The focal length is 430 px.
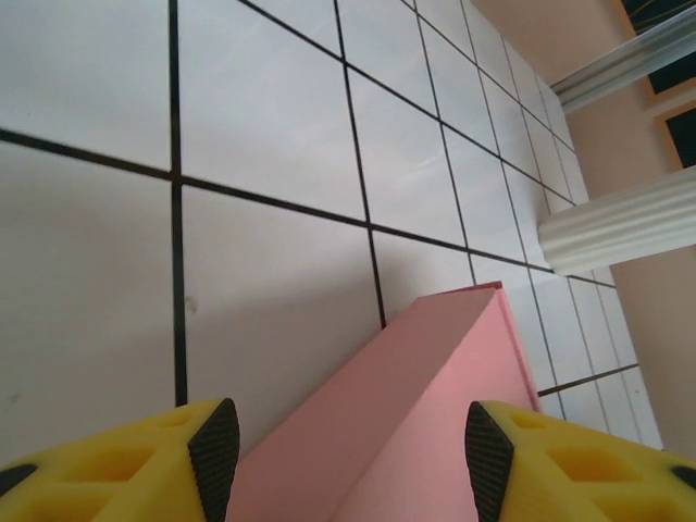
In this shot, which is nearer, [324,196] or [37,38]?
[37,38]

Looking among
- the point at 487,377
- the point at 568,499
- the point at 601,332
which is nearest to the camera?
the point at 568,499

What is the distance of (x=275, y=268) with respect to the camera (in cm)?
16.8

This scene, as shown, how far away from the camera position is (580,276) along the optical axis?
1.508 feet

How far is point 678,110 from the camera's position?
0.592m

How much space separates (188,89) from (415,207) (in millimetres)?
142

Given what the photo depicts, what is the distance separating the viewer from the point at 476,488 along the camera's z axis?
0.290 feet

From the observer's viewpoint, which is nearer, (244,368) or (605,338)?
(244,368)

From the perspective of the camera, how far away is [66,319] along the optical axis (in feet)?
0.369

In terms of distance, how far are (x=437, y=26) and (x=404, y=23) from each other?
0.065m

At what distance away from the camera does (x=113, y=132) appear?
136 millimetres

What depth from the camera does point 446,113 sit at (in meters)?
0.326

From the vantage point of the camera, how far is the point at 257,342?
0.499 ft

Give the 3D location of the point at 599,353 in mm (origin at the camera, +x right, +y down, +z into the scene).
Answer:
(258, 92, 433)

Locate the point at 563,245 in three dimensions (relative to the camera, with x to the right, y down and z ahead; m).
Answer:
(0.196, -0.016, 0.384)

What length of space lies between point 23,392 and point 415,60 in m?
0.306

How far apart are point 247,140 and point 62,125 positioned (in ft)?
0.219

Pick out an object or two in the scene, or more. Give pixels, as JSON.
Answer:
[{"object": "box", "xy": [436, 412]}]
